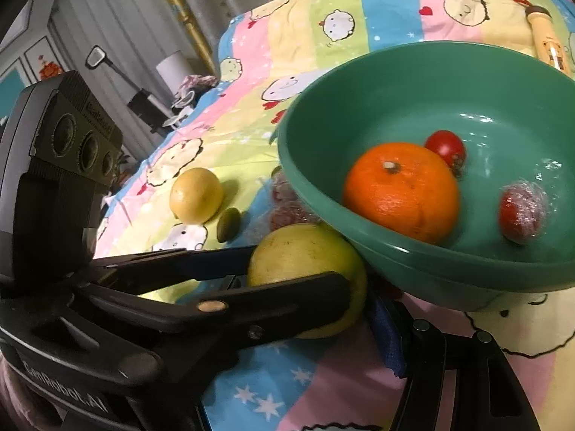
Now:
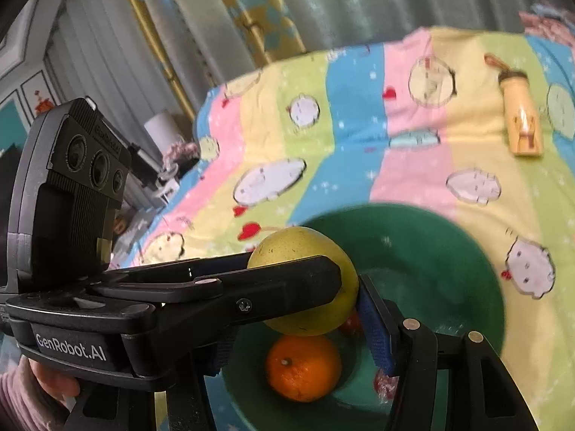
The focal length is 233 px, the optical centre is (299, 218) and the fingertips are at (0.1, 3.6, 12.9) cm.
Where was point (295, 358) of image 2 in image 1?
[404, 160]
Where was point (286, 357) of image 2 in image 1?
[390, 160]
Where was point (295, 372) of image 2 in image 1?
[410, 177]
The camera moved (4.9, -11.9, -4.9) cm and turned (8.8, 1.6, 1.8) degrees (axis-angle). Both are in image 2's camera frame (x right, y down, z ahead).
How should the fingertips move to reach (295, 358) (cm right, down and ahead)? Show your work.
Same point in image 1: (404, 160)
Lens distortion: too large to triangulate
Estimated depth ≈ 15.3 cm
Right of the camera ≈ -0.3 cm
Down from the camera ≈ 10.6 cm
Offset = (right, down, depth) - fingertips = (-0.3, 10.6, 15.3) - (0.1, 3.6, 12.9) = (-0.4, 7.0, 2.4) cm
Between the fingers? no
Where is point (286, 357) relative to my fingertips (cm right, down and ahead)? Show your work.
Same point in image 1: (390, 160)
Lens distortion: too large to triangulate
Estimated depth ≈ 15.5 cm
Right of the camera ≈ -1.0 cm
Down from the camera ≈ 10.6 cm
Offset = (right, down, depth) - fingertips = (-1.0, 10.6, 15.5) - (0.1, 3.6, 12.9) = (-1.1, 7.0, 2.6) cm
Between the fingers? no
